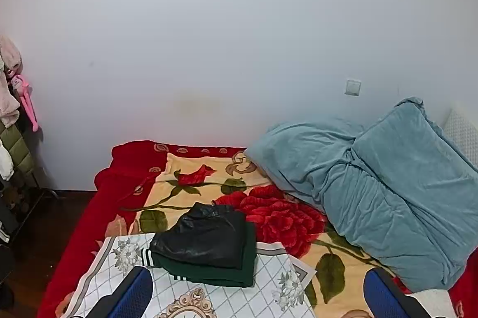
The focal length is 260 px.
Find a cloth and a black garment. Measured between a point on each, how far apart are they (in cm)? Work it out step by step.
Cloth: at (395, 188), depth: about 84.9 cm
Black garment: at (209, 235), depth: about 80.6 cm
Offset across the image: about 67.9 cm
Depth offset = 84.9 - 80.6 = 4.3 cm
Total distance = sqrt(offset across the image^2 + depth offset^2) = sqrt(67.9^2 + 4.3^2) = 68.0 cm
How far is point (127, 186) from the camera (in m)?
1.124
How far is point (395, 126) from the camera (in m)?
0.903
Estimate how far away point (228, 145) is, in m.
1.451
